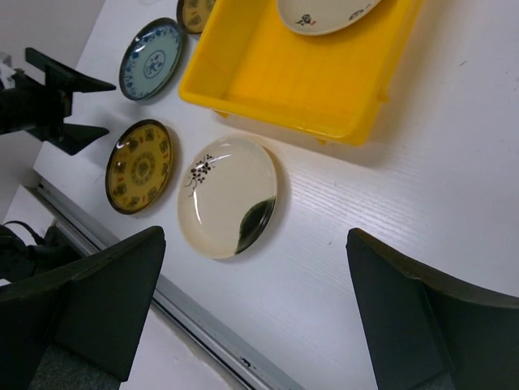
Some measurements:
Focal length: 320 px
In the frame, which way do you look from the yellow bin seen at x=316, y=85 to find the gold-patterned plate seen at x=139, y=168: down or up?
Down

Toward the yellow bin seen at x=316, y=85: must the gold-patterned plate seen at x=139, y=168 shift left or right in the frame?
Right

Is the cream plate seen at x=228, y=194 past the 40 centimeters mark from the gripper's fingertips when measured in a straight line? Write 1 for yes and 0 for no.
0

